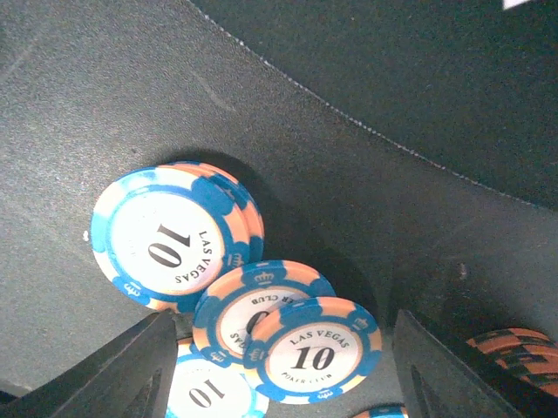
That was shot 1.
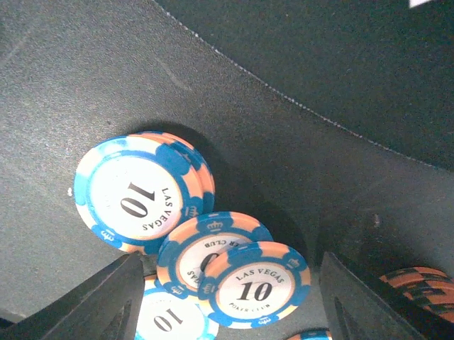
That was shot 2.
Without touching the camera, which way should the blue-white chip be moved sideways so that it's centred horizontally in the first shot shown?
right

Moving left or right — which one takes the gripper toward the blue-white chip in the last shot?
left

